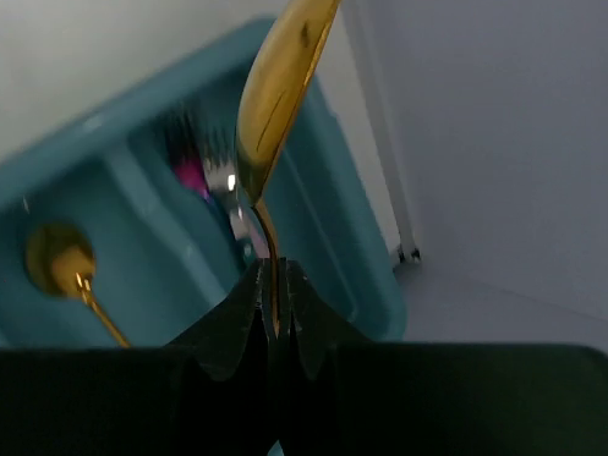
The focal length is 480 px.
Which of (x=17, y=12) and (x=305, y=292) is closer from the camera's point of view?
(x=305, y=292)

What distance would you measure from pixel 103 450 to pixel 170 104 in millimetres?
261

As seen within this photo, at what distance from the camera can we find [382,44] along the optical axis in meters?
0.462

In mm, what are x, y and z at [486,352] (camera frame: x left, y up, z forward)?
(-13, -9, 35)

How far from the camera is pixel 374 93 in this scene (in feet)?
1.632

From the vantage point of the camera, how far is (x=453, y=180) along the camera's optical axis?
1.609 ft

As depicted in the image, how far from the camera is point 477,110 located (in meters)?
0.427

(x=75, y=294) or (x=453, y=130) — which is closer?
(x=75, y=294)

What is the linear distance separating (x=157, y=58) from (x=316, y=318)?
31.1 cm

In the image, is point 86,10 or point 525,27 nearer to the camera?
point 86,10

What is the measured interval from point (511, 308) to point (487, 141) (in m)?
0.179

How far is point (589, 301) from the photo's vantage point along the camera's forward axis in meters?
0.451

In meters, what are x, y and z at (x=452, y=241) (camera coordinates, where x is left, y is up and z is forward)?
(-0.161, -0.014, 0.539)

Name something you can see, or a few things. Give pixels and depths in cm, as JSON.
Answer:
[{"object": "pink-handled fork", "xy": [207, 174], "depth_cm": 37.1}, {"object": "teal tray", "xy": [70, 149], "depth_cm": 24.0}, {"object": "gold spoon", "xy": [284, 82], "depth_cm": 10.5}]

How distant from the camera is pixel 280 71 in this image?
0.342ft

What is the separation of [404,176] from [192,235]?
0.857ft

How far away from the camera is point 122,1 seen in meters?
0.324

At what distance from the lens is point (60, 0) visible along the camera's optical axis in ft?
0.982
